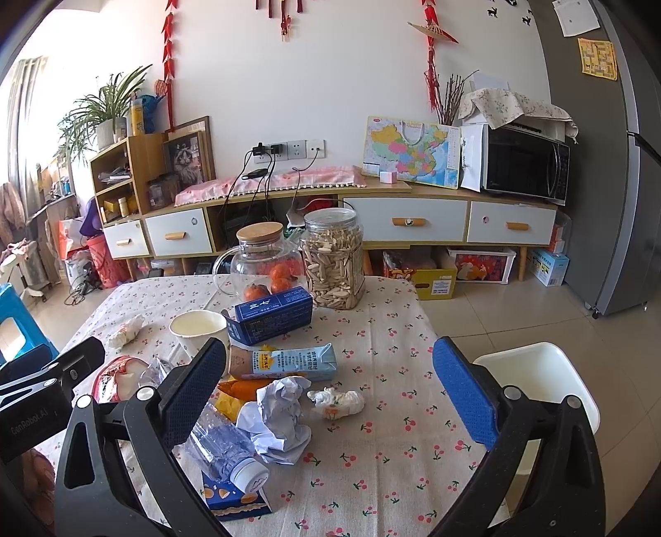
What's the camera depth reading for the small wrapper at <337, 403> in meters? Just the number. 0.238
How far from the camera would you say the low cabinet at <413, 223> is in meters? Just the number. 0.889
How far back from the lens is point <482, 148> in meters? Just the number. 0.709
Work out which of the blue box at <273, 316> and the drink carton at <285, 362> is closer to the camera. drink carton
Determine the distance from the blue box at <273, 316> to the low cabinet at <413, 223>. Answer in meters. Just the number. 0.705
